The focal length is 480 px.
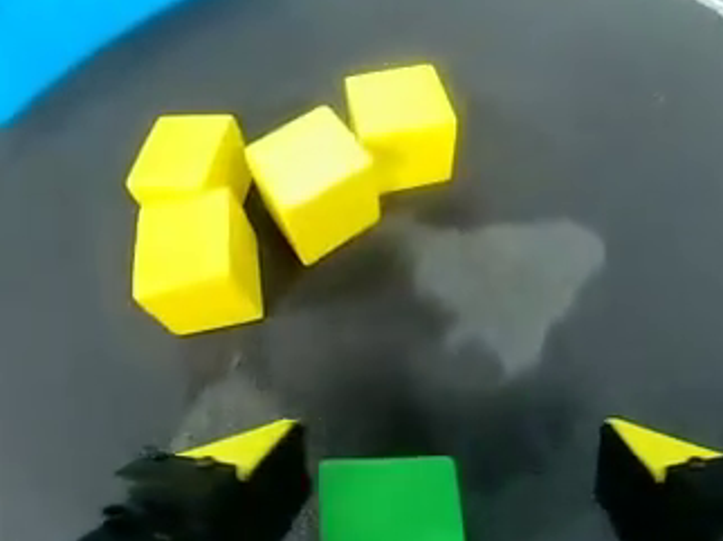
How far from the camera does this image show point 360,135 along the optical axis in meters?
0.136

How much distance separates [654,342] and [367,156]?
10.1 cm

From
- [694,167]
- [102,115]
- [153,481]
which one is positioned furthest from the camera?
[102,115]

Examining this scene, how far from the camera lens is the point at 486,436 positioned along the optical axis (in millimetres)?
117

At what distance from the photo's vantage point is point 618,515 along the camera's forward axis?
0.080 m

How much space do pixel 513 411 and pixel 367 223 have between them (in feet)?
0.236

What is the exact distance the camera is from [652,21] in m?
0.194

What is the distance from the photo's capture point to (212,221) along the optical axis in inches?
4.89

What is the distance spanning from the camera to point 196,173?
13.3 cm

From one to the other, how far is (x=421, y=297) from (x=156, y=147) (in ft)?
0.320

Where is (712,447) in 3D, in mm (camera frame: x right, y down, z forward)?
(98, 54, 103)

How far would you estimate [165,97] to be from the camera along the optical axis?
0.641ft

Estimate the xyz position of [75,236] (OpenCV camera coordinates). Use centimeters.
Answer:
(-11.6, -1.2, 16.5)

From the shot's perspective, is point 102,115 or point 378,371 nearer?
point 378,371

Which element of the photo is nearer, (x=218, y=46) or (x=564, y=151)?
(x=564, y=151)

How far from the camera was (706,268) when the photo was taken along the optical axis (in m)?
0.128

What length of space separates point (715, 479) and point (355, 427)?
0.088 m
